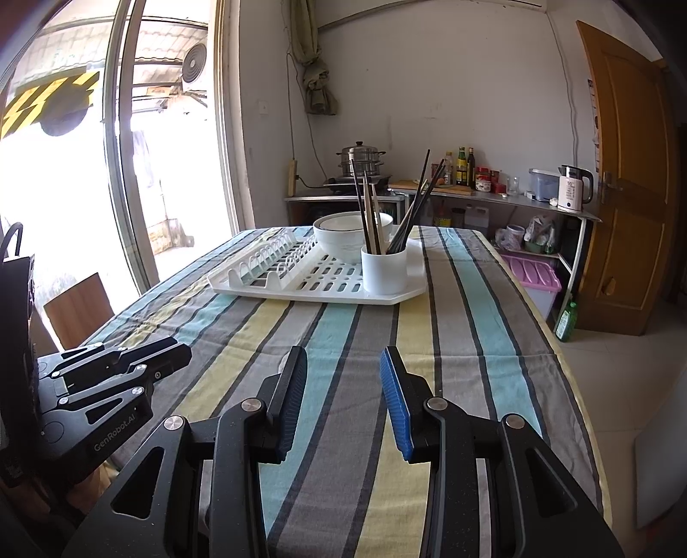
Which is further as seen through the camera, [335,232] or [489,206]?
[489,206]

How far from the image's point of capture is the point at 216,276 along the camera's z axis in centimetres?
47.7

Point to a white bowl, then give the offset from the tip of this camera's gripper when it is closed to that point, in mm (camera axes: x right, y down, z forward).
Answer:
[344, 234], offset (4, -127, 315)

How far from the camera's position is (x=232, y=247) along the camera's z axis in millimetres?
691

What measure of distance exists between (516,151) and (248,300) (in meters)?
1.732

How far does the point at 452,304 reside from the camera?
1.187 feet

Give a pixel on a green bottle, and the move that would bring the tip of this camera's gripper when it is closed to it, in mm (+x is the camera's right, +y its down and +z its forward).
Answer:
(566, 320), offset (1268, 147, 954)

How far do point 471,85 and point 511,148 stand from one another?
48.8 centimetres

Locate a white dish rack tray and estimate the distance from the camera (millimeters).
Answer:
(301, 291), 410 millimeters

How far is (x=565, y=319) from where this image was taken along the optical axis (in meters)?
1.087

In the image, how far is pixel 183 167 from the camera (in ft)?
7.995

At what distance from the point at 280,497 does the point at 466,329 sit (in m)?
0.279

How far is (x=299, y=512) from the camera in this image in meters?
0.135

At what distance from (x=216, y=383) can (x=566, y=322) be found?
163.8 centimetres

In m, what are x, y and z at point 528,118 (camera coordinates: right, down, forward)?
(1.180, -1.069, 1.083)

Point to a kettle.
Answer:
(573, 189)

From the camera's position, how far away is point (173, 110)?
84.12 inches

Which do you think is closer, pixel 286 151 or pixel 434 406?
pixel 434 406

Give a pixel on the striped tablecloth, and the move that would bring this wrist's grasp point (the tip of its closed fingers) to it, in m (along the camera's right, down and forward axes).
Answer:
(451, 344), offset (0.129, 0.030, 0.159)

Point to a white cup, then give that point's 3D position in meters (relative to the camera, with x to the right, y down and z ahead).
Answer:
(384, 271), at (0.060, -0.023, 0.362)

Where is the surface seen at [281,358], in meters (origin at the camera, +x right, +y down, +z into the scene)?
(-0.069, 0.080, 0.289)

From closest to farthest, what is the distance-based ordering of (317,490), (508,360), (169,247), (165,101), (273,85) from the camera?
(317,490)
(508,360)
(273,85)
(165,101)
(169,247)

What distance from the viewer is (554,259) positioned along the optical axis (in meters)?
1.280
